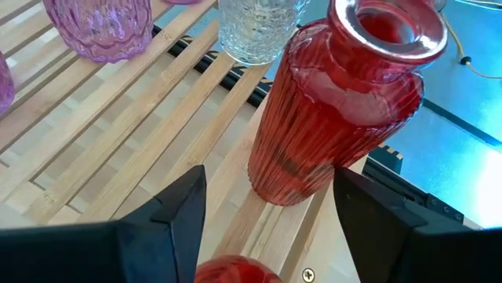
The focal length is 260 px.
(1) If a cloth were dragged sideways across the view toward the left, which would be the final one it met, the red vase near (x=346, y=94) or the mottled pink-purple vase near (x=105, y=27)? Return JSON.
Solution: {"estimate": "the mottled pink-purple vase"}
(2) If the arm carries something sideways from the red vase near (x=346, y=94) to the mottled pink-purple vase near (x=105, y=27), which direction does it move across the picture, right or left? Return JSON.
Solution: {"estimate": "left"}
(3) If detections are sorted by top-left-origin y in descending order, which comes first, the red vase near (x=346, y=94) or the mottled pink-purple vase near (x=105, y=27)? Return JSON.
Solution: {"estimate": "the red vase"}
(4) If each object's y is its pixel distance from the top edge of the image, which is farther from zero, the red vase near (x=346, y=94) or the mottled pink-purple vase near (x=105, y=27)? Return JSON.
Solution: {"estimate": "the red vase"}
